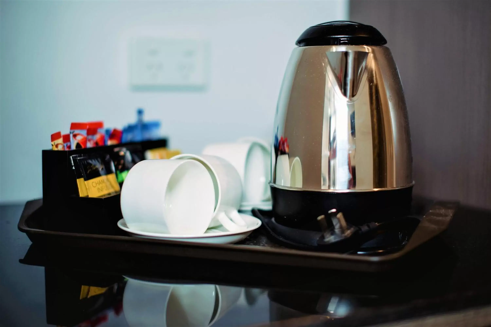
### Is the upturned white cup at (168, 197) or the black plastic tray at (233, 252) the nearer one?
The black plastic tray

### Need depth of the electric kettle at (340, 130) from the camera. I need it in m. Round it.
About 0.60 m

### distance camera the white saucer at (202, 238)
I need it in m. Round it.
About 0.58 m

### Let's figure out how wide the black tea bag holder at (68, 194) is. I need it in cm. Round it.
About 16 cm

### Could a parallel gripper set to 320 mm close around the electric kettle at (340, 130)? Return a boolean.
True

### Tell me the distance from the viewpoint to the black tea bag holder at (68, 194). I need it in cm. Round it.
About 66 cm

